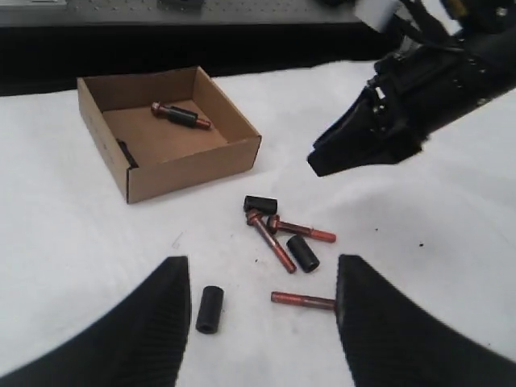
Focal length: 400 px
### Planning a pinch grasp: is the cardboard box narrower than the 2.5 in finger gap? (yes/no)
no

### From where this photo was taken, how far away is the copper bolt @ <253, 215>? Give it in inches. A rough figure will do.
16

